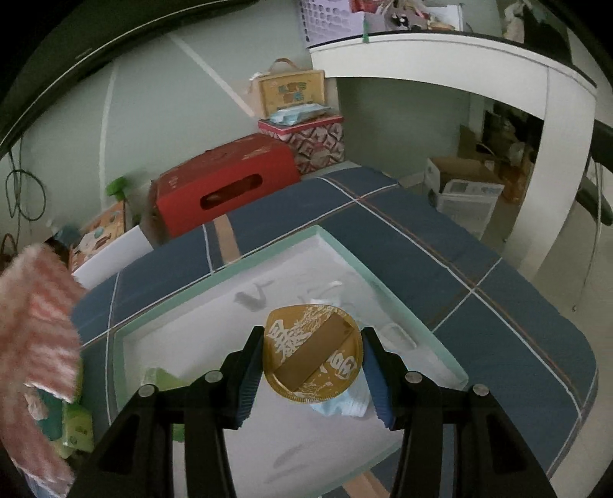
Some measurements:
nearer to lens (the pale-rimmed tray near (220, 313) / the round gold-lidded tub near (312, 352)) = The round gold-lidded tub.
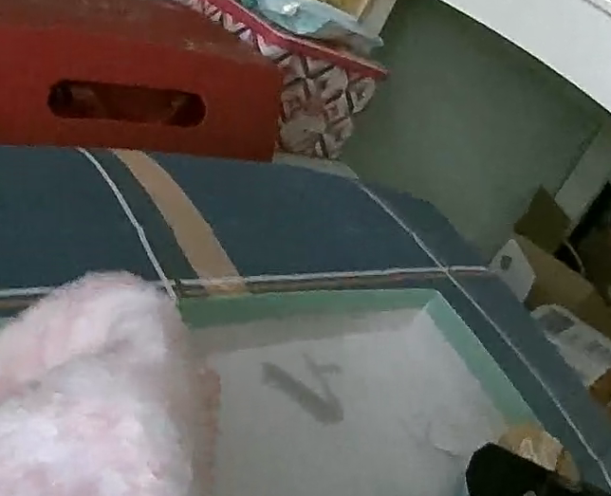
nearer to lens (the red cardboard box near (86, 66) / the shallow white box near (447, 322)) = The shallow white box.
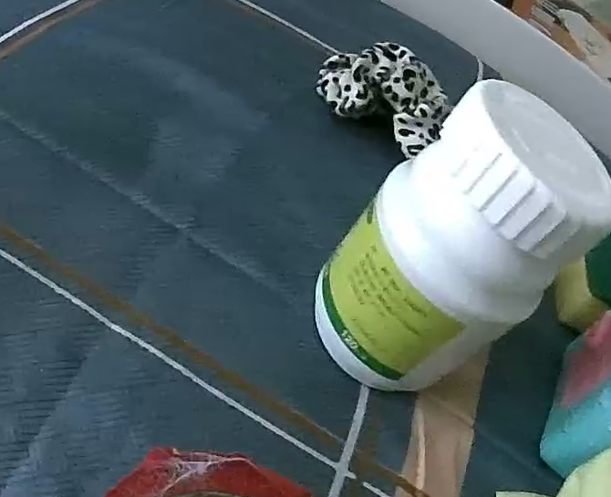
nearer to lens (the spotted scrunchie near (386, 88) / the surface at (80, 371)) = The surface at (80, 371).
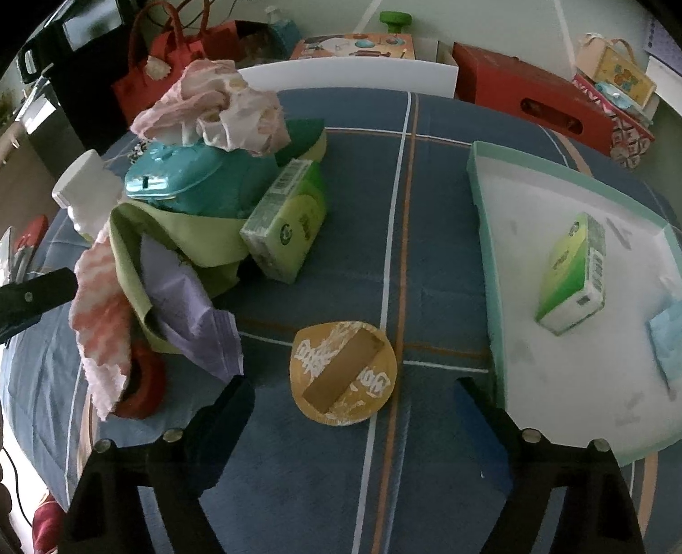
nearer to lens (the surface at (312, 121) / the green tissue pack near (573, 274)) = The green tissue pack near (573, 274).
